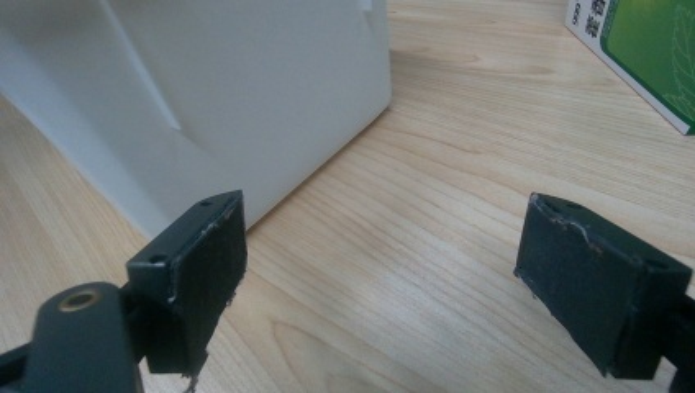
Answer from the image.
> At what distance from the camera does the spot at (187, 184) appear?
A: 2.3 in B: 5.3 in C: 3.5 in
B
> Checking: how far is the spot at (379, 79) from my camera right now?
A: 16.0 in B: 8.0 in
B
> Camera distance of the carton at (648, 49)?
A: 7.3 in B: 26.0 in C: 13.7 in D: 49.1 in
A
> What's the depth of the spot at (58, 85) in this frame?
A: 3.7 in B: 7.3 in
A
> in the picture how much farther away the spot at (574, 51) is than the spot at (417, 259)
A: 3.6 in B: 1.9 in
A
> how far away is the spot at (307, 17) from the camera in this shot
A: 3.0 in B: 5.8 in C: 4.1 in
B
